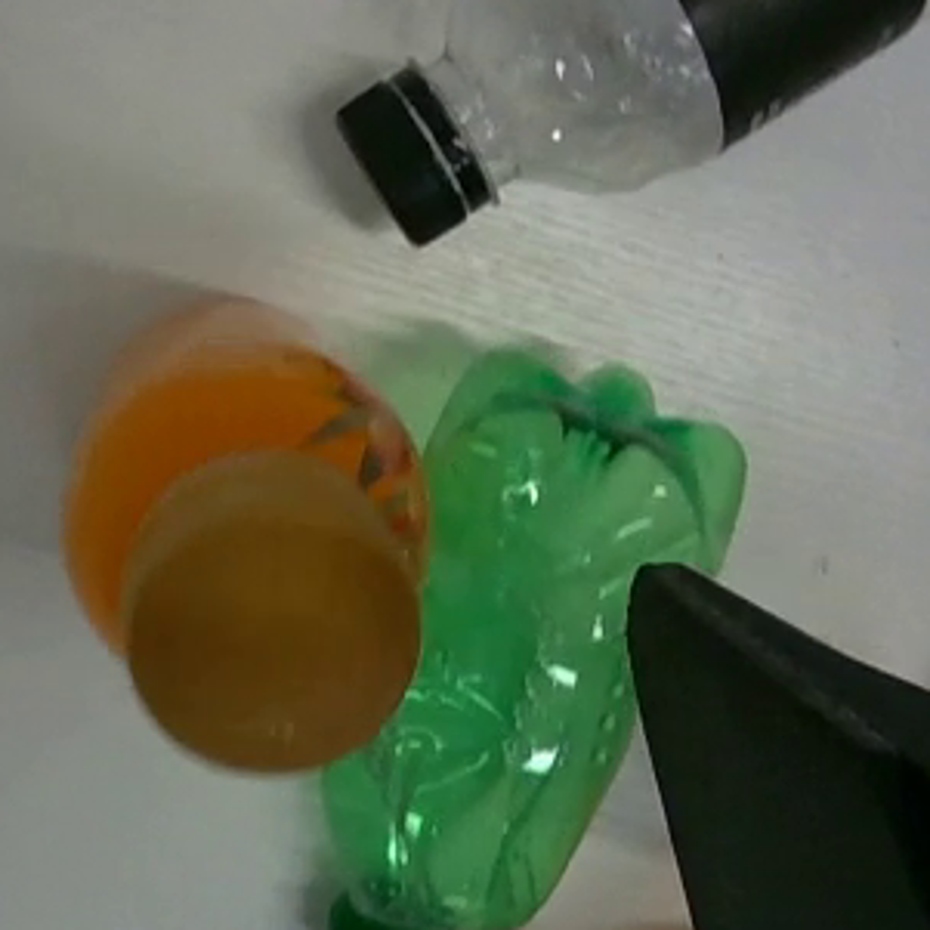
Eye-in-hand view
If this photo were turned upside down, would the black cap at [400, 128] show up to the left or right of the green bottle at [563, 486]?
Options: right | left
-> right
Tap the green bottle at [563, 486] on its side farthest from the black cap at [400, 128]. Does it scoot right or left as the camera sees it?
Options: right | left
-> left
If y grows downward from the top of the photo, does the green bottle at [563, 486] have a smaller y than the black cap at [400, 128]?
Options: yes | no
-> no
